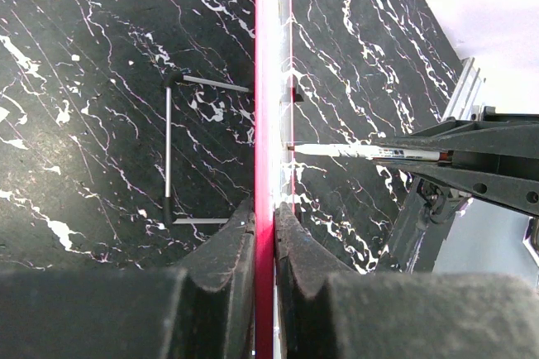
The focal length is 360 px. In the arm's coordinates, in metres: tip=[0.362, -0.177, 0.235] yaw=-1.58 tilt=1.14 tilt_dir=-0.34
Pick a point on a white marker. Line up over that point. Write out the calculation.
White marker: at (417, 155)
Spot straight below the gripper: (126, 213)
Error right in the picture ~ 0.179 m
Error up in the picture ~ 0.047 m
Picture right, in the arm's axes = (cos(yaw), sin(yaw)) = (cos(-1.58), sin(-1.58)) = (-0.009, -1.000)
Picture up, in the arm's axes = (-sin(yaw), cos(yaw)) = (1.000, -0.009)
Move = error right * picture right + error up * picture up = 0.179 * (-0.009, -1.000) + 0.047 * (1.000, -0.009) = (0.045, -0.179) m
Goal = tip + move = (0.362, -0.177) + (0.045, -0.179) = (0.407, -0.356) m
Distance to move = sqrt(0.045**2 + (-0.179)**2) = 0.185 m
Already lined up (within 0.02 m)? 0.185 >= 0.02, so no
